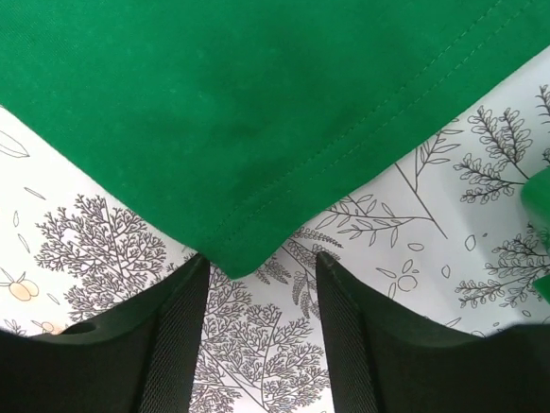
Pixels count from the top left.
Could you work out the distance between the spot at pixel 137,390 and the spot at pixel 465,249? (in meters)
Around 0.130 meters, point to point.
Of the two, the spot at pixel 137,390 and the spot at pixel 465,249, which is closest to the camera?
The nearer one is the spot at pixel 137,390.
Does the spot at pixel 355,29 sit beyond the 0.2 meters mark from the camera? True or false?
False
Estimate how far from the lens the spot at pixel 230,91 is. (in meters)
About 0.124 meters from the camera.
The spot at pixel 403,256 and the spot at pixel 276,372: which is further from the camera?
That would be the spot at pixel 276,372.
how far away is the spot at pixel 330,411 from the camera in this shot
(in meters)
0.194 meters from the camera.
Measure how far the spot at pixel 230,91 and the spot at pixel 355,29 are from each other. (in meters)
Just about 0.044 meters.
